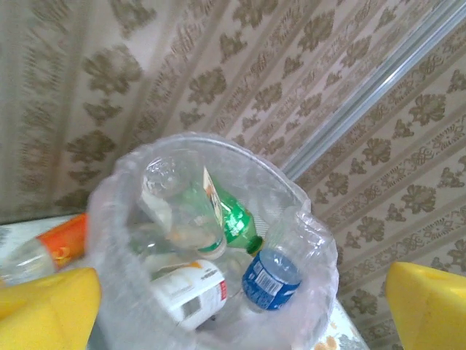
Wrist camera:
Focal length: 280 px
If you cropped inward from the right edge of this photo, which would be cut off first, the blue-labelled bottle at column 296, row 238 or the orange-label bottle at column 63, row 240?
The blue-labelled bottle
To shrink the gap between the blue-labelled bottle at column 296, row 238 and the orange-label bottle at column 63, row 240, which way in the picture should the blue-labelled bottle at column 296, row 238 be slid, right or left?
Left
